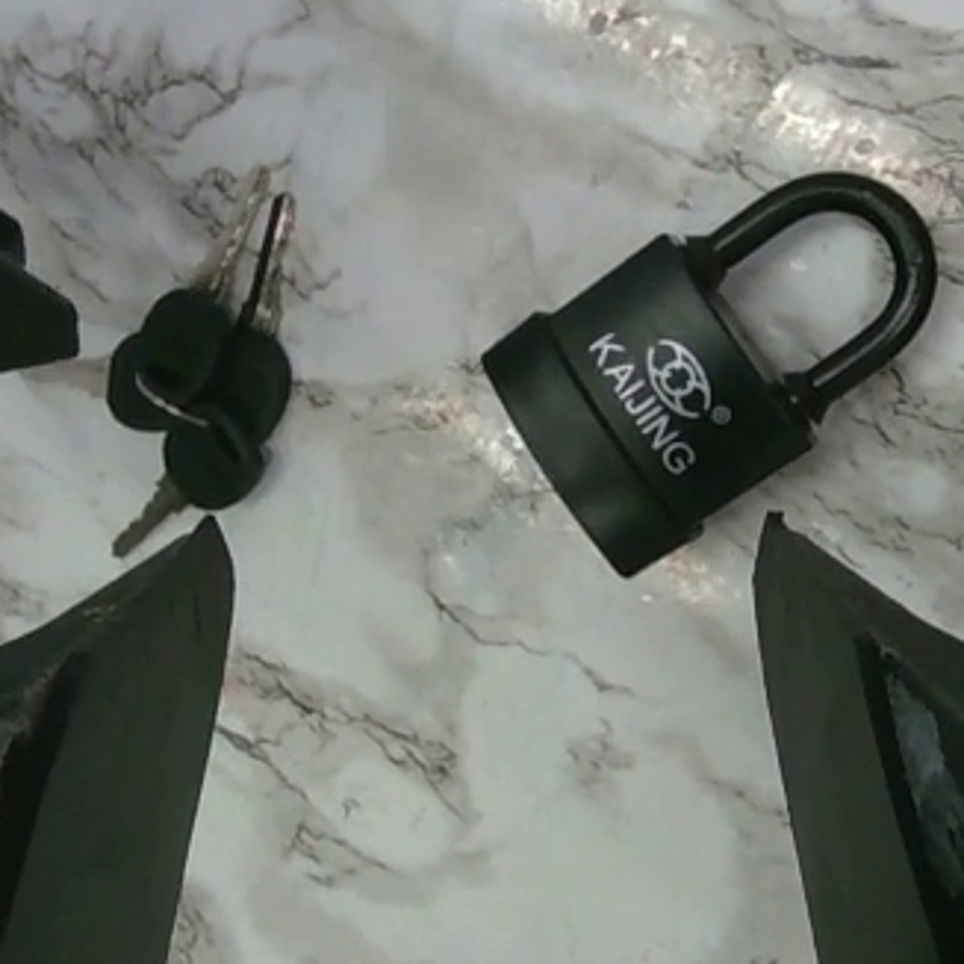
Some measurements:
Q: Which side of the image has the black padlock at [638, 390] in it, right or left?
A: Right.
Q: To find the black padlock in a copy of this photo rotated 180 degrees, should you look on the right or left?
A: Left.
